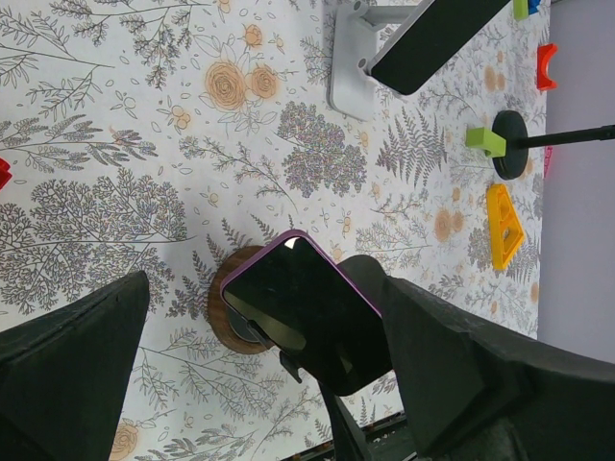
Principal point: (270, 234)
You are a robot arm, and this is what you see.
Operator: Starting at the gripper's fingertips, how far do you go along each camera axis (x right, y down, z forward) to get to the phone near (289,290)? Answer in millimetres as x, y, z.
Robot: (15, 17, 120)
